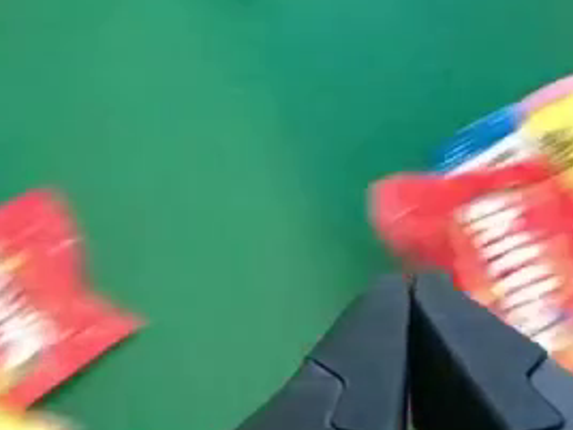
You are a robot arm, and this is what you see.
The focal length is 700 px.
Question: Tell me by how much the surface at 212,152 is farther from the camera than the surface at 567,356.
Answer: 8.4 cm

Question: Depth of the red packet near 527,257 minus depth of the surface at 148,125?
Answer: -8.8 cm

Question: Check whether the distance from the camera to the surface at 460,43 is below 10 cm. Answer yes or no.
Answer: no

